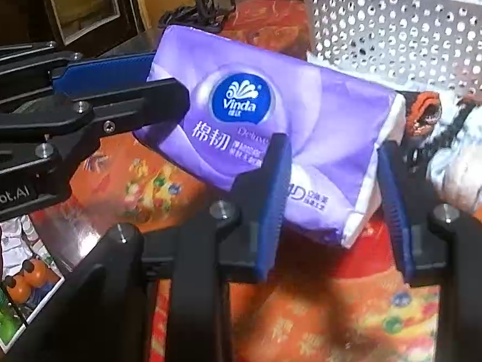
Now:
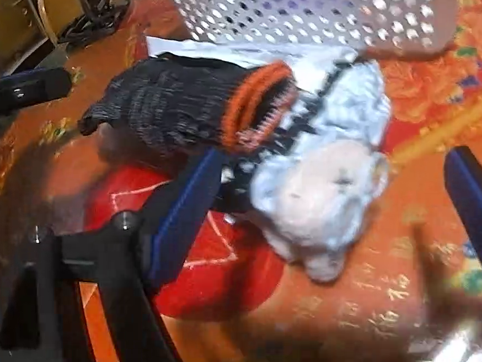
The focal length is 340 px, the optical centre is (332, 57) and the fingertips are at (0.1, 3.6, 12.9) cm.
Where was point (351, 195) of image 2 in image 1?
out of view
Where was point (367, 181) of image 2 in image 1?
out of view
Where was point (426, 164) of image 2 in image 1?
out of view
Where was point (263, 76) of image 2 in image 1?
[423, 100]
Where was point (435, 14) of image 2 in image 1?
out of view
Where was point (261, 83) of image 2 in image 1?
[422, 105]
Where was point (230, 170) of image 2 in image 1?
[407, 155]
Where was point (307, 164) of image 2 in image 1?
[471, 156]
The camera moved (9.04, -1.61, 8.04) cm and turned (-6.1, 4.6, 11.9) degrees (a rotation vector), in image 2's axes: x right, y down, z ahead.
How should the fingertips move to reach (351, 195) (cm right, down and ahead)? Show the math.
Match in image 1: out of view, so can't triangulate
Depth by eye ≈ 12.5 cm
Right of the camera ≈ 0.7 cm
Down from the camera ≈ 5.4 cm
From the fingertips = (right, down, depth) - fingertips = (0.7, 5.4, 12.5) - (0.1, 3.6, 12.9) = (0.6, 1.8, -0.4) cm
Is that point where the fingertips would close? maybe
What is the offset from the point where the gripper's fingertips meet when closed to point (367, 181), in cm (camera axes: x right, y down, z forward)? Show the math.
Match in image 1: out of view, so can't triangulate
Depth by eye ≈ 13.2 cm
Right of the camera ≈ 1.4 cm
Down from the camera ≈ 5.1 cm
From the fingertips = (right, down, depth) - fingertips = (1.4, 5.1, 13.2) - (0.1, 3.6, 12.9) = (1.3, 1.5, 0.3) cm
Is that point where the fingertips would close? maybe
